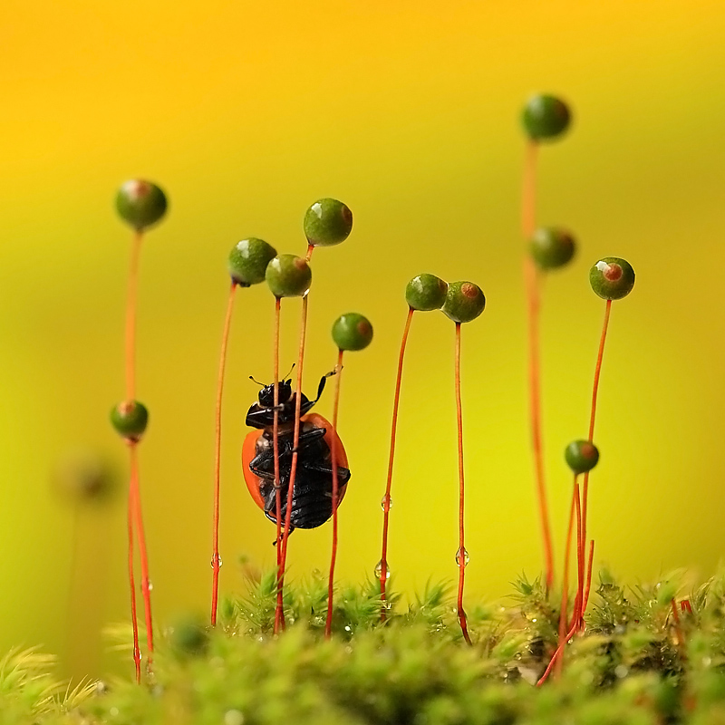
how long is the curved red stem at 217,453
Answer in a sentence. The maximum extent of the curved red stem at 217,453 is roughly 0.015 meters.
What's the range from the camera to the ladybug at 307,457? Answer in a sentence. From where the picture was taken, the ladybug at 307,457 is about 0.065 meters away.
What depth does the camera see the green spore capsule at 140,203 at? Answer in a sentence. The z-distance from the camera to the green spore capsule at 140,203 is 0.054 meters.
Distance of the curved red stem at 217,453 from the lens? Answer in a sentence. The curved red stem at 217,453 appears at a camera distance of 0.058 meters.
